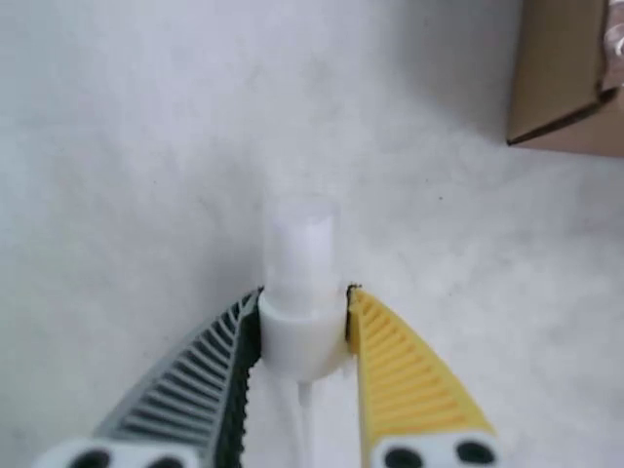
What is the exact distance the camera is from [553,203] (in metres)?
0.145

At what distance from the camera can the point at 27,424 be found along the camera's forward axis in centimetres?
16.1

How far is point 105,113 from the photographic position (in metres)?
0.160

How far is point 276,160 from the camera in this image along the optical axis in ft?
0.506

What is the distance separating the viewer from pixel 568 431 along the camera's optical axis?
146 mm

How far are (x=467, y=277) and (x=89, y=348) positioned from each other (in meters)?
0.136

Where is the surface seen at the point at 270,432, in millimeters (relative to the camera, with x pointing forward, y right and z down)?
(151, -15, 67)

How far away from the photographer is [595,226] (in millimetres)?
144

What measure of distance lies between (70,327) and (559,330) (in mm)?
171

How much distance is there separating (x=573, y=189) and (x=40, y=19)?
195mm

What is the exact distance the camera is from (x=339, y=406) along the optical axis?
5.81 inches

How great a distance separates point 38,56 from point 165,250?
0.083 m

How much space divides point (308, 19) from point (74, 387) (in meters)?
0.154

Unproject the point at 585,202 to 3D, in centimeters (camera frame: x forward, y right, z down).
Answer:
(14.5, 8.9, -1.1)

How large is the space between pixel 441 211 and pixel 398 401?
0.079 meters

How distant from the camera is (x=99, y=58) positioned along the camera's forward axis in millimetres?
159

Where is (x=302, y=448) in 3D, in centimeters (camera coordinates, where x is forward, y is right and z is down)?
(15.5, -0.4, 7.4)

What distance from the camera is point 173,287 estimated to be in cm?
15.9

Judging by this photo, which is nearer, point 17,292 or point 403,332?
point 403,332

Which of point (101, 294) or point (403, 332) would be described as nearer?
point (403, 332)
